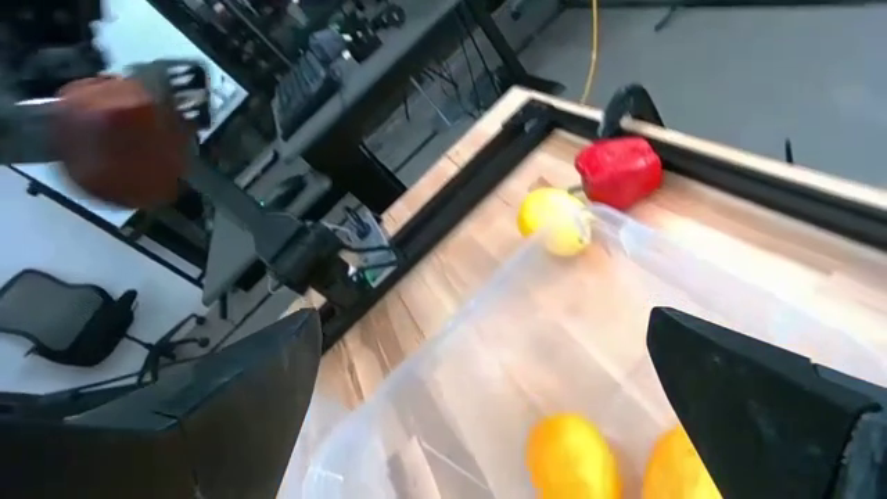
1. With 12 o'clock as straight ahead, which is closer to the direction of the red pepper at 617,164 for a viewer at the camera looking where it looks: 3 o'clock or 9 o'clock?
3 o'clock
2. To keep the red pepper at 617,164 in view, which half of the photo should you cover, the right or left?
left
